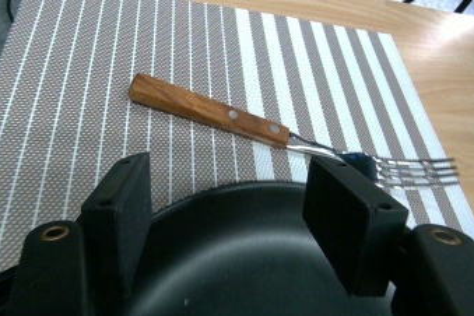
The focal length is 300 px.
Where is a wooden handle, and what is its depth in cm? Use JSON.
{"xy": [165, 97], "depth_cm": 17.5}
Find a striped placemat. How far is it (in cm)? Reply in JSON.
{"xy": [313, 74], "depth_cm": 23.0}
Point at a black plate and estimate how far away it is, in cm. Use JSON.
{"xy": [235, 277], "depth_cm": 13.9}
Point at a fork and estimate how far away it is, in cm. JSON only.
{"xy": [415, 174], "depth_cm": 20.5}
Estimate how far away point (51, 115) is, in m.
0.168
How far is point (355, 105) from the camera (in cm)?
22.4
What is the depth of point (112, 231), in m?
0.071
